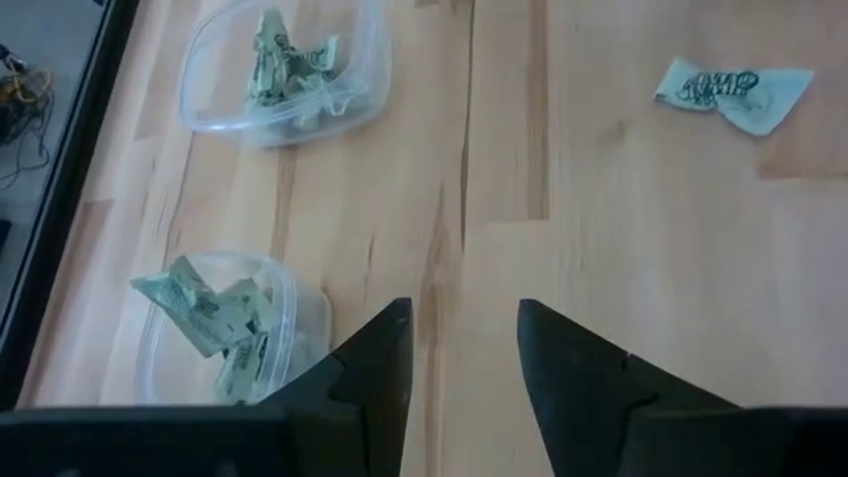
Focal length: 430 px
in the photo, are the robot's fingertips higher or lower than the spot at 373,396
higher
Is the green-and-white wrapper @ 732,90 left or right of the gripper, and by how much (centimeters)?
right 12.5 centimeters
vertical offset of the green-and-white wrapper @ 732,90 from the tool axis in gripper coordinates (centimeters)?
up 5.4 centimeters
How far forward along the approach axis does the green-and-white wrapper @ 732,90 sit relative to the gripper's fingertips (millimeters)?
around 105 millimeters
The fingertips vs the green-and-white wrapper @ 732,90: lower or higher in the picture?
lower
